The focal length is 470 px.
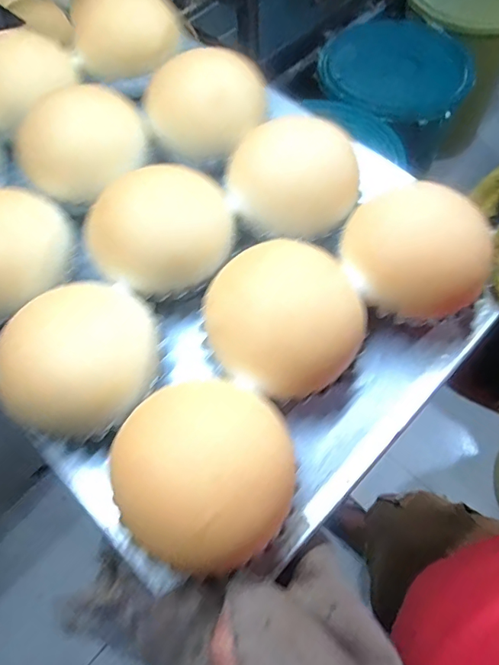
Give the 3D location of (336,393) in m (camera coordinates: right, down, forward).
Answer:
(0.056, 0.039, 0.301)

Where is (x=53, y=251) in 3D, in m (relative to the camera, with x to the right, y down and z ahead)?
(-0.126, -0.052, 0.301)

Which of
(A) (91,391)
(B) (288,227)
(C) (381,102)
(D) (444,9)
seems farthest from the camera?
(D) (444,9)

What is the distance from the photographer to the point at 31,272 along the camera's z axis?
0.295 meters

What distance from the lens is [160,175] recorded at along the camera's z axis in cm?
31.4

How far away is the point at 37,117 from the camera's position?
0.334 m

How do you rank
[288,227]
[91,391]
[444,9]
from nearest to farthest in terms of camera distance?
[91,391]
[288,227]
[444,9]

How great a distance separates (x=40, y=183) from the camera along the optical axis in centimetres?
33.2

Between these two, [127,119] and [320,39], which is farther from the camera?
[320,39]

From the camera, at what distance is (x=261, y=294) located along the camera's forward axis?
27.4 cm

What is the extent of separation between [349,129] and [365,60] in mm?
238

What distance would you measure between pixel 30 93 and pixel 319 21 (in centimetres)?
117.5

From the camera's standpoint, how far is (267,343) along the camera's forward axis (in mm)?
262

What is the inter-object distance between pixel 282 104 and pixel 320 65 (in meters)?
1.069

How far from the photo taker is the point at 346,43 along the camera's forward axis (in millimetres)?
1318

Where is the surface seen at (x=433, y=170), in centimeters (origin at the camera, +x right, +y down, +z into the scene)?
(72.1, -63.7, 183.1)

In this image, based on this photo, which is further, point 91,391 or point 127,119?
point 127,119

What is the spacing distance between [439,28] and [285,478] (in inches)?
62.36

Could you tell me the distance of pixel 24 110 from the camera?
0.379 m

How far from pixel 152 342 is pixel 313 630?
0.594ft

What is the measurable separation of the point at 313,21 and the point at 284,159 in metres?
1.201

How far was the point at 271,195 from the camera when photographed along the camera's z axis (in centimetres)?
32.7

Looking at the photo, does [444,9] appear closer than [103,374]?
No
